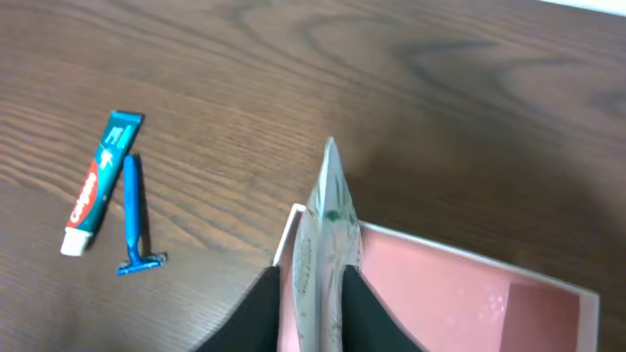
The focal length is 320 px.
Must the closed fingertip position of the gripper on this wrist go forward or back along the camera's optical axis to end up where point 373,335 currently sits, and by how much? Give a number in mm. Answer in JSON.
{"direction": "back", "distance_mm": 37}

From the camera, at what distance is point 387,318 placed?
0.064 m

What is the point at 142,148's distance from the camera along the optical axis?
1.065 ft

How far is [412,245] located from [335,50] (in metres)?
0.213

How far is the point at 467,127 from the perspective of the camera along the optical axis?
1.014 ft

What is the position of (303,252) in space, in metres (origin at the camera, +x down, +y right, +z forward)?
(0.022, -0.002, 0.088)

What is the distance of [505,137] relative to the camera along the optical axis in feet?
0.998

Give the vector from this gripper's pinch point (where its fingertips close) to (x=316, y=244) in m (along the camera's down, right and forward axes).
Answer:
(-0.015, 0.002, -0.007)

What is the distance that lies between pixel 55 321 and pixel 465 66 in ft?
1.525

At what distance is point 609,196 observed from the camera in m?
0.286

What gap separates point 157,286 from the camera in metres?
0.291

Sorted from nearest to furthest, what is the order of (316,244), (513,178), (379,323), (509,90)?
(379,323) < (316,244) < (513,178) < (509,90)

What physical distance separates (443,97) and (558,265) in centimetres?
18.3

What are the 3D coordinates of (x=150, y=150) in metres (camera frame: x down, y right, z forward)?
(-0.025, -0.164, 0.324)

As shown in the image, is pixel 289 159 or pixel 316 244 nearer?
pixel 316 244

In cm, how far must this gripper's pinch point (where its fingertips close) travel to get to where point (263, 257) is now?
20.5

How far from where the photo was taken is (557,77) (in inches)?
12.42

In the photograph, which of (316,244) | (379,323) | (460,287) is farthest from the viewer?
(460,287)

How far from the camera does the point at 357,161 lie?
307 millimetres

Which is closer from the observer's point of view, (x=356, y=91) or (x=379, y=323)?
(x=379, y=323)

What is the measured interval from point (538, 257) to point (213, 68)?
364mm

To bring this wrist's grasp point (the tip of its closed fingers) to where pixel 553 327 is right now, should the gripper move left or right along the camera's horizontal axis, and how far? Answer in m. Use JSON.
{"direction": "right", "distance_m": 0.158}

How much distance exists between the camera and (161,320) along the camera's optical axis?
283 mm

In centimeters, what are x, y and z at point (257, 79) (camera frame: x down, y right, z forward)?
(-10.0, -5.5, 33.5)

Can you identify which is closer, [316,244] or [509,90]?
[316,244]

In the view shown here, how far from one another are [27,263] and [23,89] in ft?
0.632

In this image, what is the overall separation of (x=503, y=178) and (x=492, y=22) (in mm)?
169
